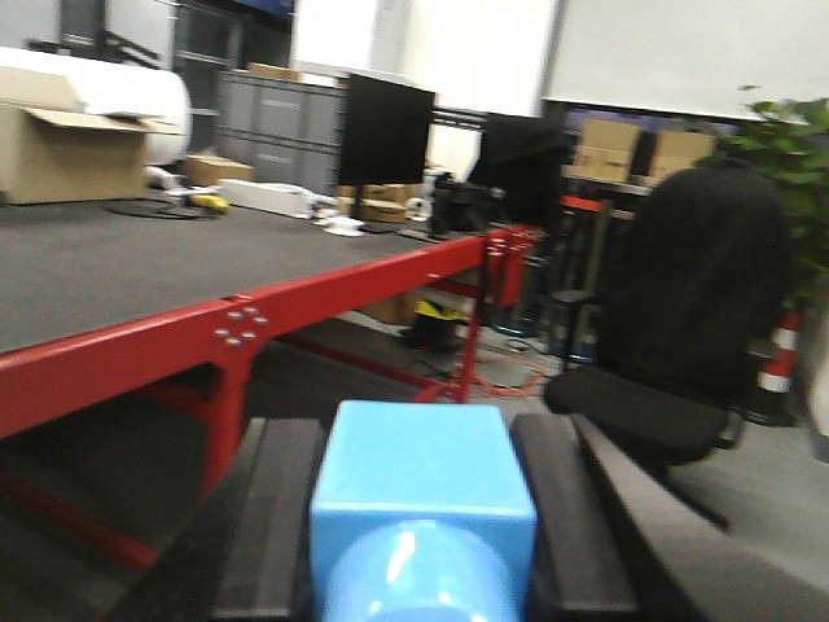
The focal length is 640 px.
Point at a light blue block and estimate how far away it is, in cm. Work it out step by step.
Position in the image: (428, 476)
Edge pixels: (311, 511), (534, 511)
Size in pixels = 534 − 311 = 223 px
Real size ≈ 2.9 cm
Distance = focal length × real size ÷ size in pixels = 640 × 2.9 ÷ 223 = 8.3 cm
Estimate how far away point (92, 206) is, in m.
1.64
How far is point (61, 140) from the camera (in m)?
1.54
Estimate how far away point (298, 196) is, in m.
2.10
